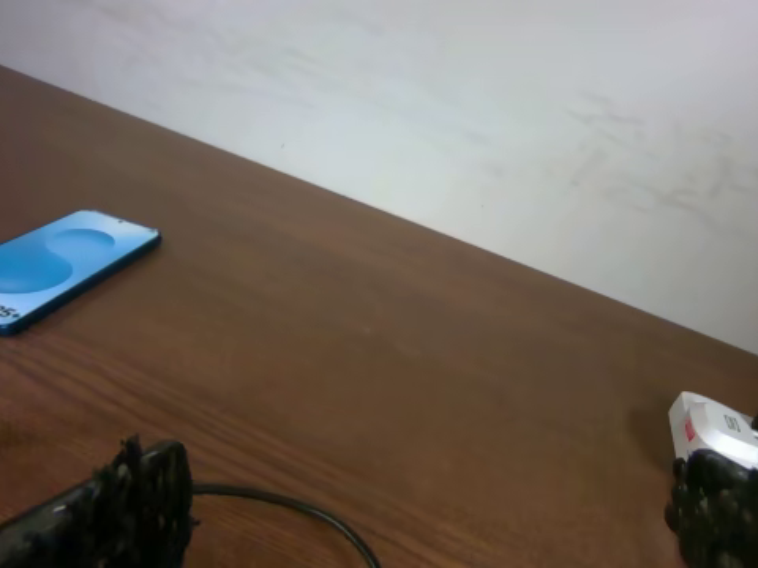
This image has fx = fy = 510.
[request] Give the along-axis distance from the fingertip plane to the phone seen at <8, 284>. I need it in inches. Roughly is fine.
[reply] 9
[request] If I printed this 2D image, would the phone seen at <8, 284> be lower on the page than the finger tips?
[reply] no
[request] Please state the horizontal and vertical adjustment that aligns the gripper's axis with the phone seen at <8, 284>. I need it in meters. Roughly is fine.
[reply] left: 0.29, down: 0.07
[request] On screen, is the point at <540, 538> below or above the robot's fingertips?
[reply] below
